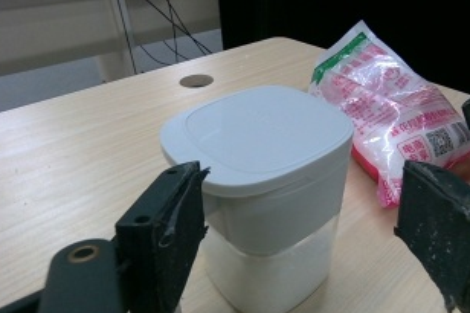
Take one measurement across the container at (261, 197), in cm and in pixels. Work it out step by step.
Actual size ≈ 12.6 cm
Opposite edges: (240, 91), (313, 291)
Apparent size = √((313 - 240)² + (291 - 91)²) = 213 px
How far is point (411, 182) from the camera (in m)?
0.09
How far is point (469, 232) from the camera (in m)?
0.07
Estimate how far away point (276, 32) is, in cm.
136.5
